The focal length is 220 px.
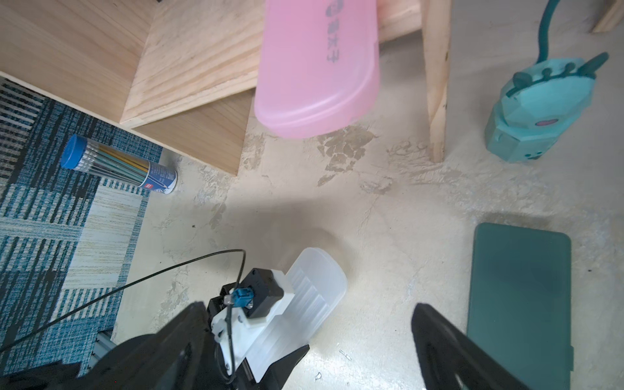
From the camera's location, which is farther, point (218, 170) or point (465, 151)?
point (218, 170)

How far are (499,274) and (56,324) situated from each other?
893mm

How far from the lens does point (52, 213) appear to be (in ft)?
1.739

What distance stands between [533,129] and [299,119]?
22.6cm

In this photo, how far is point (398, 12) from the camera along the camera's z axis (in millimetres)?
124

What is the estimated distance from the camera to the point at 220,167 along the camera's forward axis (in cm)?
44.6

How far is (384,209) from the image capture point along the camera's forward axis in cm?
31.1

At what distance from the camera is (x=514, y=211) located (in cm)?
24.2

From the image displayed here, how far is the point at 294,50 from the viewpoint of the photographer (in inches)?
5.08

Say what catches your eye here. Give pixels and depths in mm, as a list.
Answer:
- green case [520,296]: 210 mm
- teal toy [540,108]: 184 mm

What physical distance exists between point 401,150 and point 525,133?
133 millimetres

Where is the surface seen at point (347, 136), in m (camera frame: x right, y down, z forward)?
(0.066, -0.090, 0.372)

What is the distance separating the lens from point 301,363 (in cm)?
31.3

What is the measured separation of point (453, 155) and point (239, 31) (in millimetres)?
283

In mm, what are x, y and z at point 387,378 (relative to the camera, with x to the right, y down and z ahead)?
(94, 204, 260)

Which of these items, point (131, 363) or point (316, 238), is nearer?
point (131, 363)

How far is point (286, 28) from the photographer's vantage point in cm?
13.8

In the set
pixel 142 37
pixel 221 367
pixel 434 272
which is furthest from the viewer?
pixel 142 37
